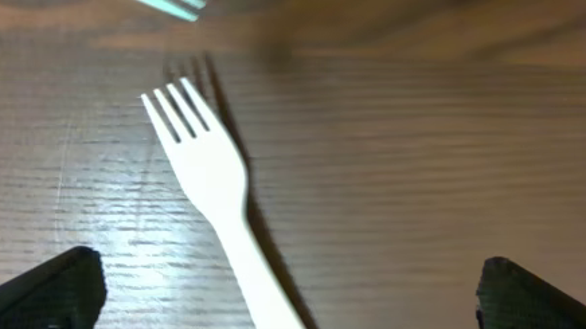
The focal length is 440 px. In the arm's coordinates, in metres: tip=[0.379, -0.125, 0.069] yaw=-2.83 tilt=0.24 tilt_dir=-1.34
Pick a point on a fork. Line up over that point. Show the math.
Fork: at (203, 155)
Spot straight below the gripper: (284, 176)
Offset right in the image ≈ -0.031 m
Offset up in the image ≈ 0.009 m
Image right, in the arm's axes = (cos(yaw), sin(yaw)) = (cos(-2.83), sin(-2.83)) = (-0.952, -0.307)
Image up, in the arm's axes = (-sin(yaw), cos(yaw)) = (0.307, -0.952)
Move = offset right × image right + offset up × image up = -0.031 × (-0.952, -0.307) + 0.009 × (0.307, -0.952) = (0.032, 0.001) m
New position = tip + move = (0.379, -0.125) + (0.032, 0.001) = (0.411, -0.124) m
Length of the move = √(0.032² + 0.001²) = 0.032 m
Lined up before the move (within 0.02 m)? 0.032 ≥ 0.02, so no
